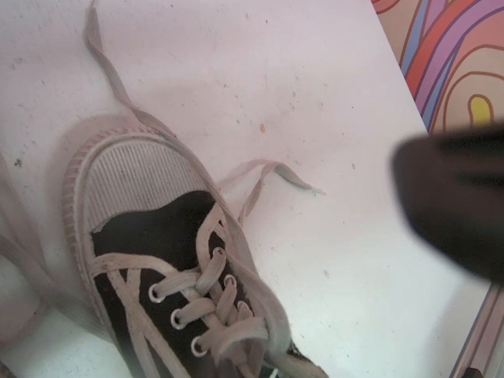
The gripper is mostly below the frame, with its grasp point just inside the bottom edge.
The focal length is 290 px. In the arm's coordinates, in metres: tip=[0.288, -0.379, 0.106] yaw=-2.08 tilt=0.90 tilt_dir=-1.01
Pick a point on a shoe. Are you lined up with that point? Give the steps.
Shoe: at (183, 300)
Where the gripper would land if lowered straight down: (162, 355)
Gap right in the image ~ 0.012 m
Gap up in the image ~ 0.023 m
Image right, in the arm's axes = (cos(yaw), sin(yaw)) = (cos(-2.08), sin(-2.08)) = (-0.487, -0.873)
Image up, in the arm's axes = (-sin(yaw), cos(yaw)) = (0.873, -0.487)
Move = gap right * image right + gap up * image up = 0.012 * (-0.487, -0.873) + 0.023 * (0.873, -0.487) = (0.014, -0.022) m
Target = tip + move = (0.288, -0.379) + (0.014, -0.022) = (0.302, -0.401) m
Distance to move = sqrt(0.014**2 + (-0.022)**2) = 0.026 m
Lined up (within 0.02 m)? 0.026 >= 0.02, so no
